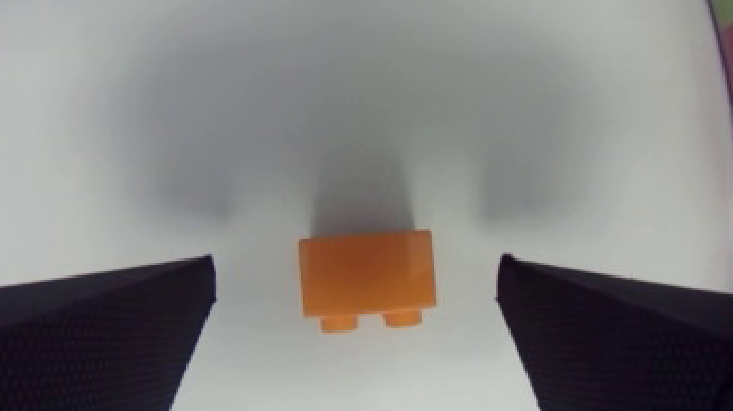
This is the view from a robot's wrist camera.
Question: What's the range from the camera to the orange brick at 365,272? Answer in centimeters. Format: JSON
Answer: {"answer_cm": 11.0}

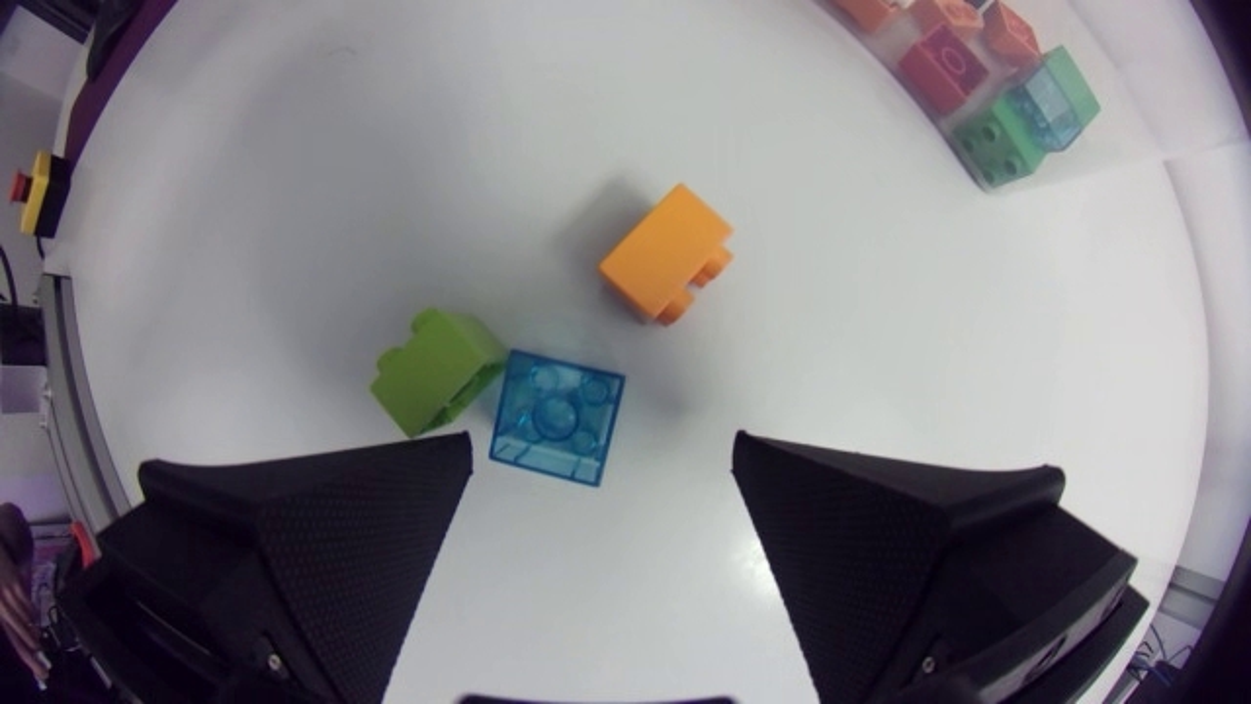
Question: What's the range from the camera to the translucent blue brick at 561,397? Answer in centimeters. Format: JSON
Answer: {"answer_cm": 11.6}

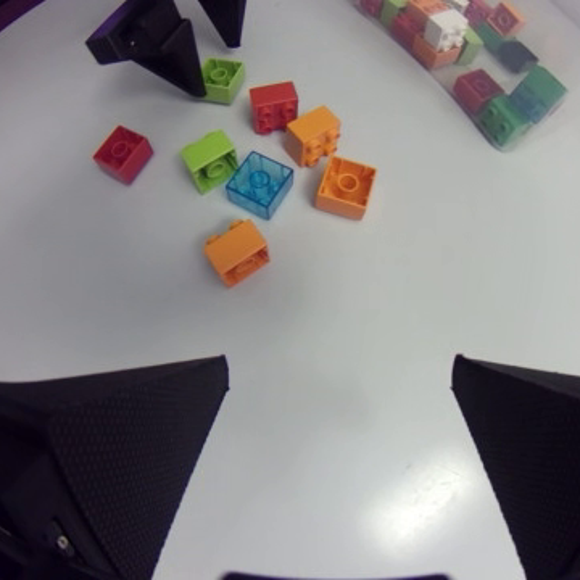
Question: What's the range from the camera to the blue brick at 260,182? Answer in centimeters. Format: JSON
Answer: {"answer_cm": 22.2}

